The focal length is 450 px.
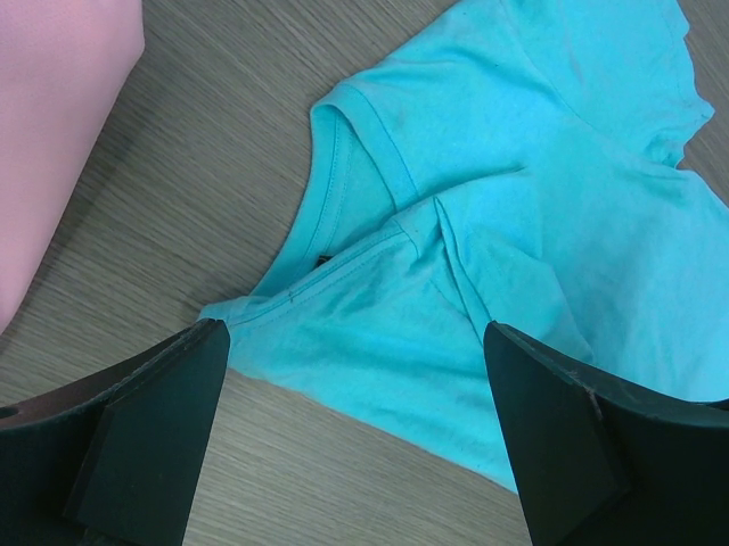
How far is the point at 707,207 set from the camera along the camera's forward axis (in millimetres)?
373

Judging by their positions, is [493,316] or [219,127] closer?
[219,127]

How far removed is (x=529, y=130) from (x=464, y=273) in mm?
109

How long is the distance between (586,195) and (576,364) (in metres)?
0.257

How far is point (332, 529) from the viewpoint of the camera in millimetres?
265

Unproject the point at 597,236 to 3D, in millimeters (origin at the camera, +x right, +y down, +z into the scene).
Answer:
(170, -29, 327)

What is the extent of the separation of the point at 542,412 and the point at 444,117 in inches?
8.24

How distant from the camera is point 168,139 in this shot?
0.215 meters

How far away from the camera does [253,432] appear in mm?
242

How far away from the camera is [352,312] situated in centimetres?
24.4

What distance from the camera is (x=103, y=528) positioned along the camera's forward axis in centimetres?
7.8

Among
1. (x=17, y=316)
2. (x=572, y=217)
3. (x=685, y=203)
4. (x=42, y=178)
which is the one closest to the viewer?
(x=42, y=178)

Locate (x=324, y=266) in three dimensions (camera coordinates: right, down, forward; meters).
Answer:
(-0.022, -0.005, 0.236)

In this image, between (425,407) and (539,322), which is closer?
(425,407)

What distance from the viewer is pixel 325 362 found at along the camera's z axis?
23.8 cm

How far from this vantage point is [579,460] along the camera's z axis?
0.086m

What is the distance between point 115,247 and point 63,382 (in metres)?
0.067
